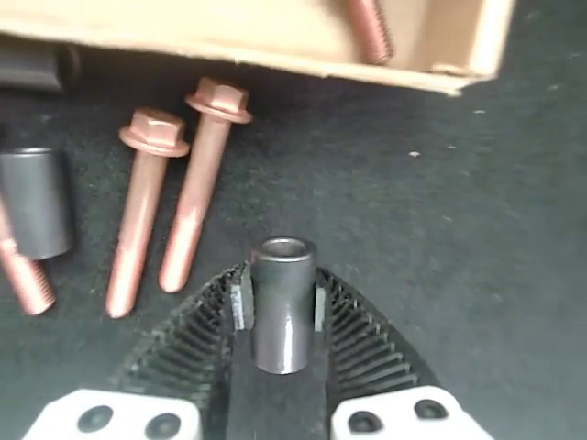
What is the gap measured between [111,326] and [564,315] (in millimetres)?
184

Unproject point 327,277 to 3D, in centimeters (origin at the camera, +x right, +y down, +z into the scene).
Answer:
(1.2, 1.9, 12.9)

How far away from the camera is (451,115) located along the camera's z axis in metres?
0.146

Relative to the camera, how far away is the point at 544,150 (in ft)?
0.487

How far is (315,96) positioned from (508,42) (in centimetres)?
6.6

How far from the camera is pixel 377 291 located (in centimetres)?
16.6

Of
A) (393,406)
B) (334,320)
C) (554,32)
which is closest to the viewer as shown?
(393,406)

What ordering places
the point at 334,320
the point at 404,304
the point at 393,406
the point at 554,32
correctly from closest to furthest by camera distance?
the point at 393,406 → the point at 334,320 → the point at 554,32 → the point at 404,304

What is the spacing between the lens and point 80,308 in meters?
0.173

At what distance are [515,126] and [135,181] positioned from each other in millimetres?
134

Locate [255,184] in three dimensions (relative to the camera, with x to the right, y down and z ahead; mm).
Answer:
(-13, -11, 155)

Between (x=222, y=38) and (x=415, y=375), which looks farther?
(x=222, y=38)

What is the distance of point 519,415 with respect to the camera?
180 mm

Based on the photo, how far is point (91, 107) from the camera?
0.150m

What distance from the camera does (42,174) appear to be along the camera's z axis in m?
0.141

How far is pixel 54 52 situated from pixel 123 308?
0.092m

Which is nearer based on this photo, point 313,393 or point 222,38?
point 222,38

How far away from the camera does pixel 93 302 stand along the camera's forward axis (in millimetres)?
172

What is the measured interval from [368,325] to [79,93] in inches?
4.96

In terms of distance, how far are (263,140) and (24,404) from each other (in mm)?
162

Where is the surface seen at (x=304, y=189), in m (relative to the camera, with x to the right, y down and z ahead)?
(0.005, -0.009, 0.155)

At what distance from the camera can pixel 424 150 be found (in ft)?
0.491
